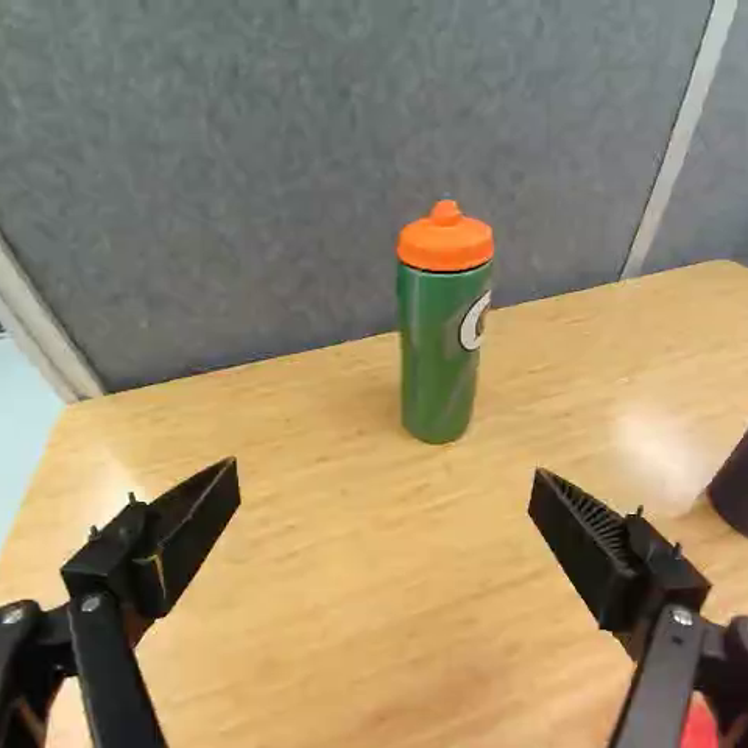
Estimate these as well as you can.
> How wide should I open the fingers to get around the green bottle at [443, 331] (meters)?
0.066 meters
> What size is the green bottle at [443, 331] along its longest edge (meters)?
0.218 meters
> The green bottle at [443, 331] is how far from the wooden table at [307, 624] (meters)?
0.237 meters
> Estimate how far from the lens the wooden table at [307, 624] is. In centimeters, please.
26.3 centimeters
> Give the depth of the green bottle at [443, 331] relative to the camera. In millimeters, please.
286 millimeters
